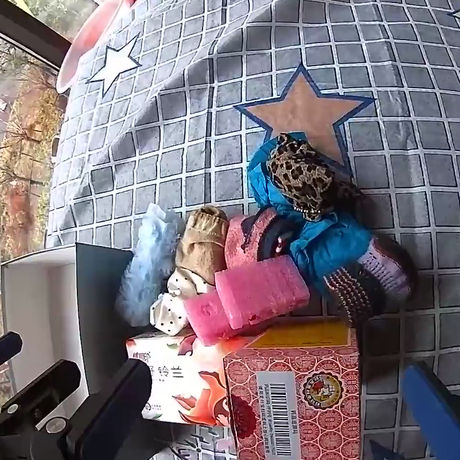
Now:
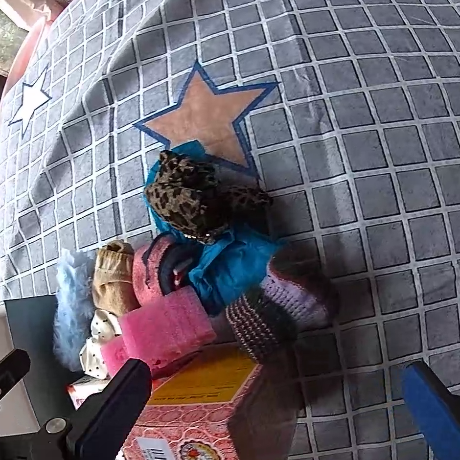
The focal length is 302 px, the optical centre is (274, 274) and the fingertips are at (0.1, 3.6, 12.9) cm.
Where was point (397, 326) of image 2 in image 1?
[450, 319]
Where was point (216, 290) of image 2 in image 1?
[312, 263]
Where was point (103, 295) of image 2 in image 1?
[188, 254]
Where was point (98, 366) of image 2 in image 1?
[173, 321]
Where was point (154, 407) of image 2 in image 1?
[269, 349]
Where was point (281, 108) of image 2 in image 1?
[376, 122]
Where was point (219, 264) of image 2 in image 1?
[320, 240]
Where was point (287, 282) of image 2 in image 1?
[388, 259]
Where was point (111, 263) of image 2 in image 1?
[206, 224]
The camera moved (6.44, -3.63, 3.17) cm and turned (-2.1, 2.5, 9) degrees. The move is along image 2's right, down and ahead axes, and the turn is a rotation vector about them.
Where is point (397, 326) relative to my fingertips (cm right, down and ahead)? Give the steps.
Same point in image 1: (450, 319)
Lens distortion: significant, but it mostly cancels in the depth
With the camera's turn undone = (450, 319) rotated by (2.1, -2.5, -9) degrees = (436, 281)
Parallax in y = 281 - 326 = -45 px
Pixels from centre = 281 - 274 = 7 px
Depth = (focal length * move down - pixels from centre * move ahead) / parallax = (302 * (-3.63) - 7 * 3.17) / (-45) = (-1096.26 - 22.19) / (-45) = -1118.45 / (-45) = 24.9 cm
Right of the camera ~ 10.9 cm
Down from the camera ~ 4.5 cm
From the fingertips = (right, down, depth) - fingertips = (10.9, 4.5, 24.9) - (0.1, 3.6, 12.9) = (10.8, 0.9, 12.0) cm
Between the fingers? no
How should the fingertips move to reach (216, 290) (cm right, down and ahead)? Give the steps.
Same point in image 1: (312, 263)
Lens distortion: small
With the camera's turn undone = (312, 263) rotated by (2.1, -2.5, -9) degrees = (296, 247)
Parallax in x = 296 - 216 = 80 px
Pixels from centre = 296 - 274 = 22 px
Depth = (focal length * move right - pixels from centre * move ahead) / parallax = (302 * 6.44 - 22 * 3.17) / 80 = (1944.88 - 69.74) / 80 = 1875.14 / 80 = 23.4 cm
Right of the camera = (x - centre x) * depth / focal length = (216 - 274) * 23.4 / 302 = -4.5 cm
Down from the camera = (y - centre y) * depth / focal length = (290 - 274) * 23.4 / 302 = 1.2 cm
From the fingertips = (right, down, depth) - fingertips = (-4.5, 1.2, 23.4) - (0.1, 3.6, 12.9) = (-4.6, -2.4, 10.5) cm
Between the fingers? no
